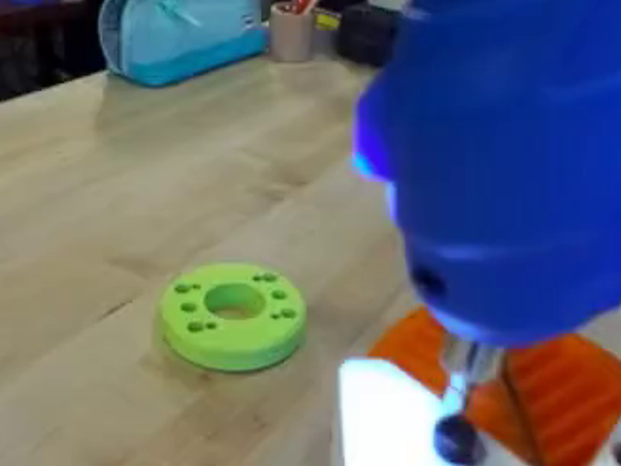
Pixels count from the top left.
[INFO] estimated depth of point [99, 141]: 64 cm
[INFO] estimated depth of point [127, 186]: 58 cm
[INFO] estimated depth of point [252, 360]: 40 cm
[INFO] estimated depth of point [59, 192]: 56 cm
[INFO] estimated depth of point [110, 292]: 46 cm
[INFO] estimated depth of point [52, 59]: 268 cm
